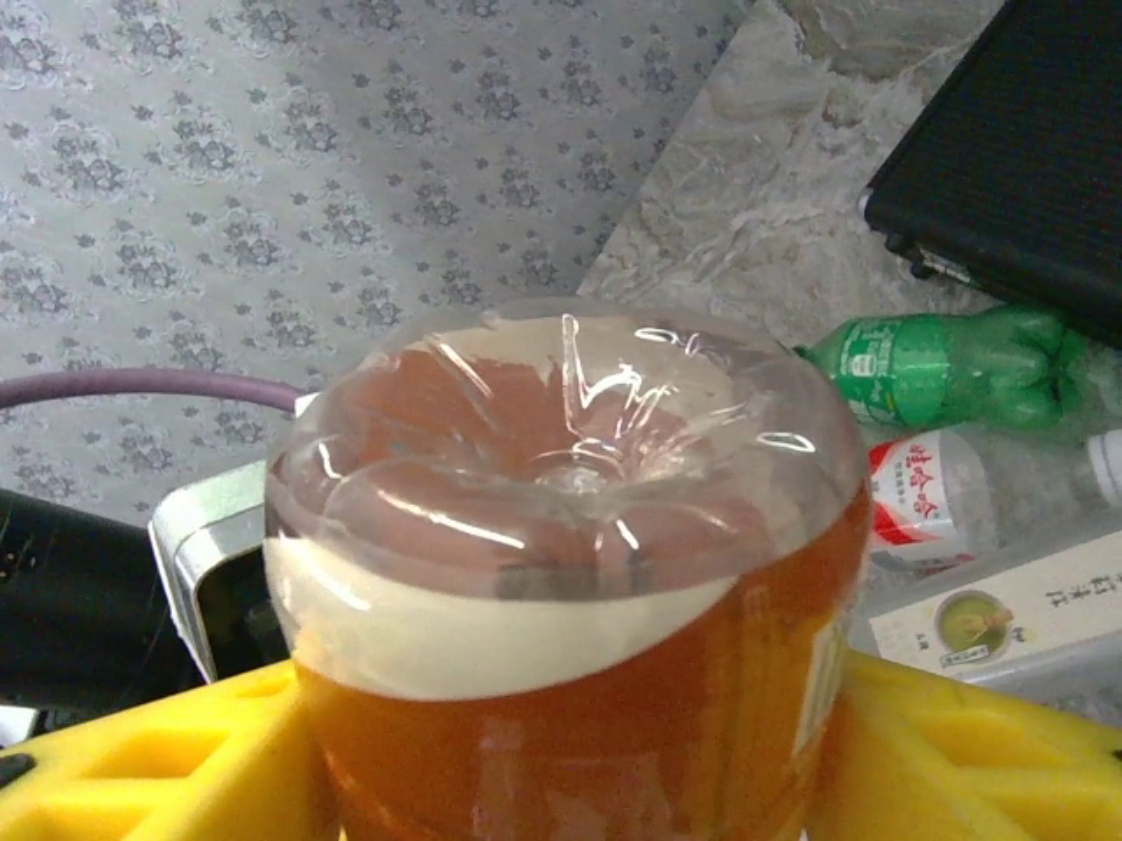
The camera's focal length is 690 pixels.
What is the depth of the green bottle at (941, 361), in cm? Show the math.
True size ≈ 5.6 cm
Endpoints: (941, 425), (942, 315)
Size in the image = √((942 − 941)² + (425 − 315)²) = 110 px
Depth = focal length × true size ÷ size in the image = 690 × 5.6 ÷ 110 = 35.1 cm
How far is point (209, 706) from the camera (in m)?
0.074
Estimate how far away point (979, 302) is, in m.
0.388
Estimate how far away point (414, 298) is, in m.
0.698
